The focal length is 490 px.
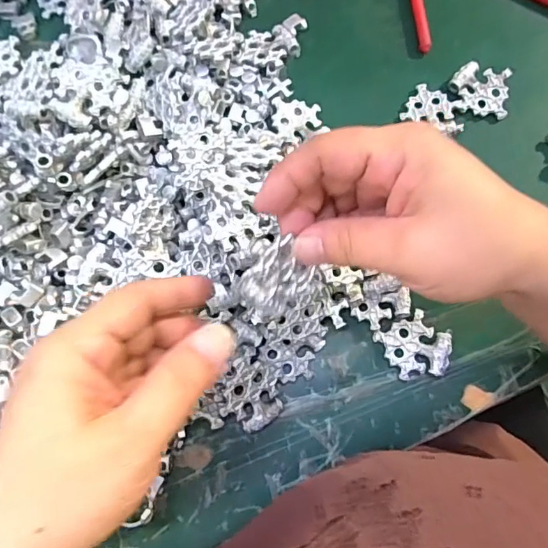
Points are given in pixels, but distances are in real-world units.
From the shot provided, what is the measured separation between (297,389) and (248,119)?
0.181 metres

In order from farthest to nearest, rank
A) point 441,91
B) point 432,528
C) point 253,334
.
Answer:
point 441,91, point 253,334, point 432,528

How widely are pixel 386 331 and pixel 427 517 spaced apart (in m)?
0.122

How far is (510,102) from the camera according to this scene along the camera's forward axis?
32.9 centimetres

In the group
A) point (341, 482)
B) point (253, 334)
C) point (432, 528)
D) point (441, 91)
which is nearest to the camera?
point (432, 528)

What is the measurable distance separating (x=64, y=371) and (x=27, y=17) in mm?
304

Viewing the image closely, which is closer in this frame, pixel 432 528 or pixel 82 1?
pixel 432 528

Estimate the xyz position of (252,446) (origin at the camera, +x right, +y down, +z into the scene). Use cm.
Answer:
(-1.2, 9.8, 29.3)

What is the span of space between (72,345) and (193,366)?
4.5 centimetres

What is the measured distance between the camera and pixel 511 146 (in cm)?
32.8

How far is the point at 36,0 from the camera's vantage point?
1.189 ft

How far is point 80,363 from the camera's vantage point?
188 mm

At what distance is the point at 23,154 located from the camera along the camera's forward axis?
30.8 centimetres

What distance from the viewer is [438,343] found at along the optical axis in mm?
292

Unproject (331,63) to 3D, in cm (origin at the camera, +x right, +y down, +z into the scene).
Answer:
(4.2, -15.3, 34.9)

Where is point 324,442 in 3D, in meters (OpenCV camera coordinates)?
(0.030, 0.097, 0.292)

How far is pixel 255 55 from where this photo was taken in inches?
13.36

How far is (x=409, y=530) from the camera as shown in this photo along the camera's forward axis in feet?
0.633

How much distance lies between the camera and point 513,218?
189 mm

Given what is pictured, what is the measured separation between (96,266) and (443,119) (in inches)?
9.52

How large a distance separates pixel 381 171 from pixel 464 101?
7.15 inches

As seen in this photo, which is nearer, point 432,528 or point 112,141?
point 432,528

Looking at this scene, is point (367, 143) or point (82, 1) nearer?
point (367, 143)
